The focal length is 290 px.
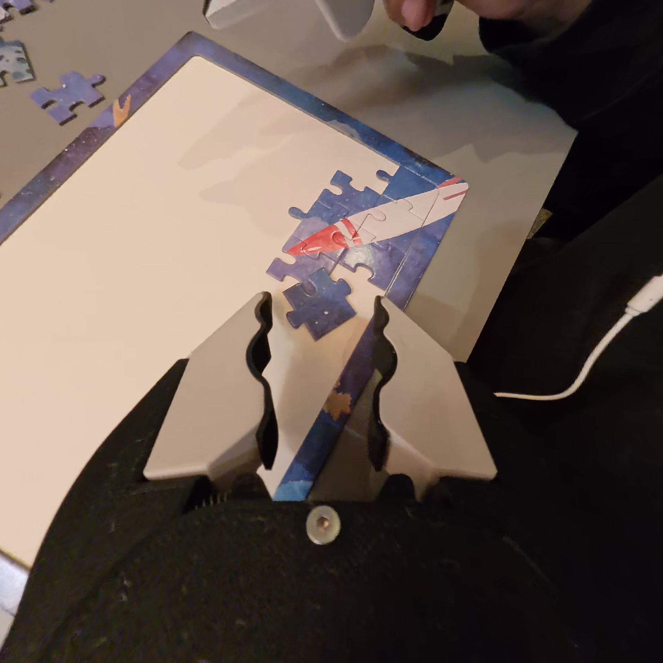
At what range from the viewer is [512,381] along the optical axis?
15.5cm

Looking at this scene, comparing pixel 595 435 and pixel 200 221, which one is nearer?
pixel 595 435

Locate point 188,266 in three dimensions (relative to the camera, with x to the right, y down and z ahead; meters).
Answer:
(-0.079, -0.036, 0.157)

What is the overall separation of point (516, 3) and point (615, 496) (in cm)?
24.8

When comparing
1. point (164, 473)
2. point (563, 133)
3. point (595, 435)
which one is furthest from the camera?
point (563, 133)

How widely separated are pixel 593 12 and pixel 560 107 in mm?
56

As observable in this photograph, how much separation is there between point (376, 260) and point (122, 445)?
14.5 centimetres

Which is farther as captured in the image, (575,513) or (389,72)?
(389,72)

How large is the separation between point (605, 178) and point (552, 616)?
1.025ft

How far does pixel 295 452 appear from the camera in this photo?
143 millimetres

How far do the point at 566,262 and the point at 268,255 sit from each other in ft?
0.56

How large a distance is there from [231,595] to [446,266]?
175 millimetres

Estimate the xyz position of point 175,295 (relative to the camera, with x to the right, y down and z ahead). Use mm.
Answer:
(-84, -20, 153)

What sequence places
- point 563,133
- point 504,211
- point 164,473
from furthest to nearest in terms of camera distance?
point 563,133, point 504,211, point 164,473

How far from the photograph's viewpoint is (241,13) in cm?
11.0

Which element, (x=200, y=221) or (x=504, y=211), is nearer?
(x=200, y=221)

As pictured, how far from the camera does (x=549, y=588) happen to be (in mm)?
45

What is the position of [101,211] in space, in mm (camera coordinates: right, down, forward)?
(-128, -67, 158)

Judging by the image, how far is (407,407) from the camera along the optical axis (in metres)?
0.08

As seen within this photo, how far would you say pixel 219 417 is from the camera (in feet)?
0.24

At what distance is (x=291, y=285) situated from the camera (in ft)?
0.53

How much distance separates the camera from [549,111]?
212mm

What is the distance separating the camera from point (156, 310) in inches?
5.91
